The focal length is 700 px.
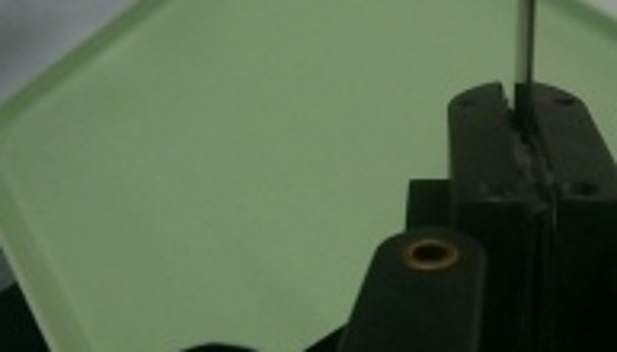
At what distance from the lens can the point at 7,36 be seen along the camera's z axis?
48.9 cm

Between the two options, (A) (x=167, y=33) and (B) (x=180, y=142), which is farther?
(A) (x=167, y=33)

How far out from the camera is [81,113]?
1.368ft

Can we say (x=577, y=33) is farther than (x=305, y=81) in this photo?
No

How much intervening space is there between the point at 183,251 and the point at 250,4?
0.151m

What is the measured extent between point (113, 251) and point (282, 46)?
13.0 cm

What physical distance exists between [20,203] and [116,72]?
86 mm

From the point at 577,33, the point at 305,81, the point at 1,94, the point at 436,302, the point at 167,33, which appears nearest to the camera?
the point at 436,302

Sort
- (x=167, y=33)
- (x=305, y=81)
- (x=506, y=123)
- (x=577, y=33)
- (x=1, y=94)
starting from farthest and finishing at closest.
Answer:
(x=1, y=94) → (x=167, y=33) → (x=305, y=81) → (x=577, y=33) → (x=506, y=123)

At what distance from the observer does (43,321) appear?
0.337 m

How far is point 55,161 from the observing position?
0.403 meters

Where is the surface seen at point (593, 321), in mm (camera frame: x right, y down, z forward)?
(33, 17, 78)

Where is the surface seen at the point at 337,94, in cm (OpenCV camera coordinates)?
(1.5, -4.0, 34.6)

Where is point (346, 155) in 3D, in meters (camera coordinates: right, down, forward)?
(0.019, -0.010, 0.326)

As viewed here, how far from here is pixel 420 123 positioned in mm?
317

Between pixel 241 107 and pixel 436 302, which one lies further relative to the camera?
pixel 241 107

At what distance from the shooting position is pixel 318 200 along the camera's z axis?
1.049ft

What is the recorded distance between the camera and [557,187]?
0.258 ft

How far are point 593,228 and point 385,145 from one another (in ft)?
0.798

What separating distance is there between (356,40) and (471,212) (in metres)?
0.290

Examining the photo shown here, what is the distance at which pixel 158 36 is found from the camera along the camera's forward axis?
425mm

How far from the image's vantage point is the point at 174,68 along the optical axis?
1.328 feet
